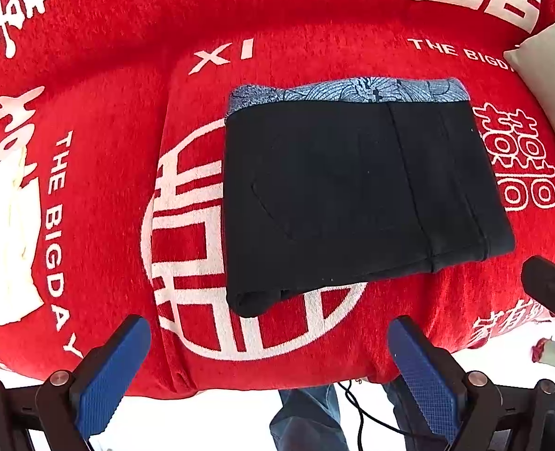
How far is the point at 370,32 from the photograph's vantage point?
36.4cm

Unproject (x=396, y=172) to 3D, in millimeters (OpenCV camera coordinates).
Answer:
(108, -48, 242)

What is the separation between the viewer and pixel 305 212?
0.235m

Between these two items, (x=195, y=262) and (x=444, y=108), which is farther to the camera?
(x=195, y=262)

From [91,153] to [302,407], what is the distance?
0.525 metres

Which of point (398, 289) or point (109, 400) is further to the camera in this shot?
point (398, 289)

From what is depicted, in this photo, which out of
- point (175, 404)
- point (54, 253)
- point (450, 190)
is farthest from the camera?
point (175, 404)

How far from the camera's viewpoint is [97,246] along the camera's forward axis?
1.027ft

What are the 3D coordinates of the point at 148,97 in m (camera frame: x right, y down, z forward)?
(-0.197, -0.199, 0.378)

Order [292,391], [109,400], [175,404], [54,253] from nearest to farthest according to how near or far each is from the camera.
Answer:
[109,400], [54,253], [292,391], [175,404]

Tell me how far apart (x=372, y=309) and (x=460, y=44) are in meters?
0.480

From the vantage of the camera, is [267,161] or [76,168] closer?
[267,161]

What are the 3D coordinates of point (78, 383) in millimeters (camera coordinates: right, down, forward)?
(-59, 47, 60)

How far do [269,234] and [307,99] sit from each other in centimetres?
13.0

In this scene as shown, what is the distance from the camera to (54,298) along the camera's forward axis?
0.959 ft

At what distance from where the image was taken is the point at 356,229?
0.761 ft

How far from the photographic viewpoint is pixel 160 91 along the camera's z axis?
386 mm

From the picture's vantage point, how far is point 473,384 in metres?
0.062

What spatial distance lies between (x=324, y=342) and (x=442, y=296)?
14.4 cm

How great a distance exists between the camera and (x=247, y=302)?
237mm

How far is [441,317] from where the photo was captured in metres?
0.286

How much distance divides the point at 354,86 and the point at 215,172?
18.7 centimetres

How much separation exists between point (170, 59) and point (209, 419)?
101.5cm
